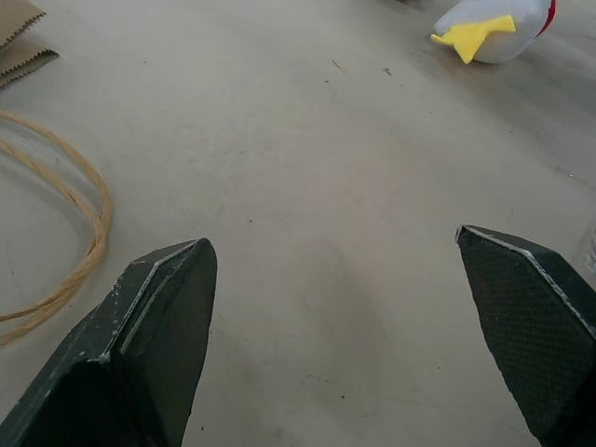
What is the depth value of the spot at (136,266)?
A) 20.8 centimetres
B) 7.2 centimetres
C) 12.3 centimetres
D) 4.3 centimetres
=> B
How far away from the viewer does the spot at (570,311) sit?
A) 21.5 centimetres
B) 6.0 centimetres
C) 11.4 centimetres
=> B
please estimate depth for the spot at (414,36)
A) 28.0 centimetres
B) 17.6 centimetres
=> A
Please compare the spot at (64,133) and the spot at (440,54) and say which is nearer to the camera.
A) the spot at (64,133)
B) the spot at (440,54)
=> A
